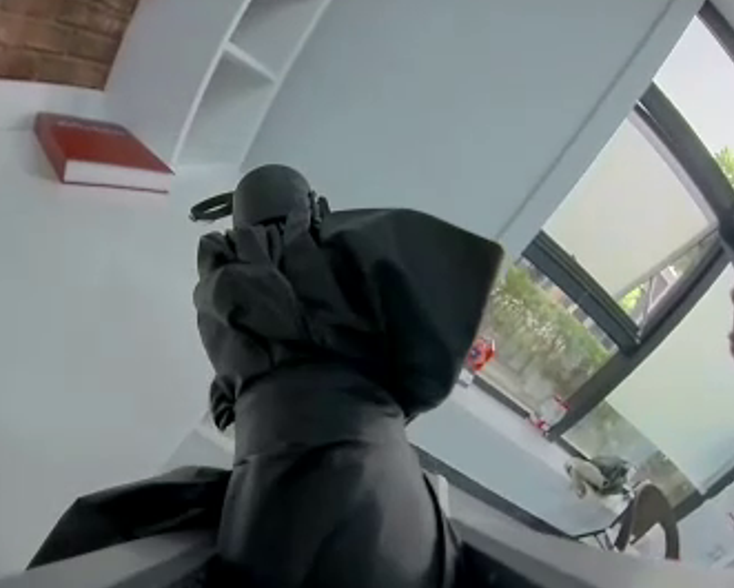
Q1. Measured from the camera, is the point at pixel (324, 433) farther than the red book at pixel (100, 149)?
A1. no

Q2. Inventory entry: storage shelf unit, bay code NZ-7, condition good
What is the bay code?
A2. The bay code is NZ-7.

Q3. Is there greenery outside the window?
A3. Yes, green plants can be seen through the glass.

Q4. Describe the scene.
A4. A tilted view shows a black fabric-covered object with a rounded top in the foreground, in a bright room with white walls and shelves. A red book lies on a white surface to the left. On the right, dark-framed windows look out on plants, with a few items near the sill.

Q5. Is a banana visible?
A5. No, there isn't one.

